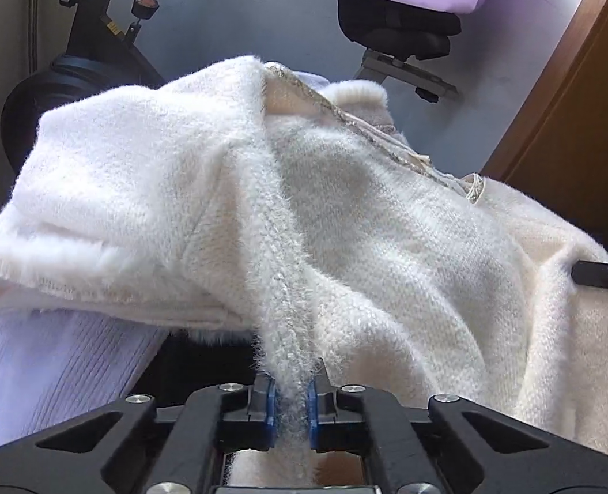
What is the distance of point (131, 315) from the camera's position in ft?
0.69

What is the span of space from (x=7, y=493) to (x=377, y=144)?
268 millimetres

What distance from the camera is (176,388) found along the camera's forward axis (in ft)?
0.78

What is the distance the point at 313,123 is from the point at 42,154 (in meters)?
0.18

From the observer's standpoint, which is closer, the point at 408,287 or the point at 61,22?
the point at 408,287

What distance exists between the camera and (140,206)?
0.648ft

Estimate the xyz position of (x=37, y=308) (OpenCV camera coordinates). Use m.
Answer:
(-0.167, 0.037, 0.232)

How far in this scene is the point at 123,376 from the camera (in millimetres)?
219

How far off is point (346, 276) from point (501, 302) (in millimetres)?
109

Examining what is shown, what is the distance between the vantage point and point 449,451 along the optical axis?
0.256ft

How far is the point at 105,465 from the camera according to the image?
61 millimetres

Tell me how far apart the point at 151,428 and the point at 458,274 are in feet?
0.68

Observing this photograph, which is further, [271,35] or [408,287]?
[271,35]

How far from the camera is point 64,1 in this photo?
0.67m

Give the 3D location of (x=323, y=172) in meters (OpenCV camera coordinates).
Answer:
(0.011, -0.043, 0.245)

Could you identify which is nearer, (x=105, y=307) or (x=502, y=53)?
(x=105, y=307)

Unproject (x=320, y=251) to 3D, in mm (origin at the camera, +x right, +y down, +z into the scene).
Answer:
(9, 2, 225)

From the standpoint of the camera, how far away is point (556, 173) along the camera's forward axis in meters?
0.56

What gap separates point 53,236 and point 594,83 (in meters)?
0.61

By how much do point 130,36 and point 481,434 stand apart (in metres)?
0.90

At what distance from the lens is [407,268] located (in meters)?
0.23

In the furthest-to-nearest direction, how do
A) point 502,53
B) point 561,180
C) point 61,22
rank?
point 61,22
point 502,53
point 561,180

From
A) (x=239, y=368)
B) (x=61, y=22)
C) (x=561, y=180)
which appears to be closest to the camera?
(x=239, y=368)
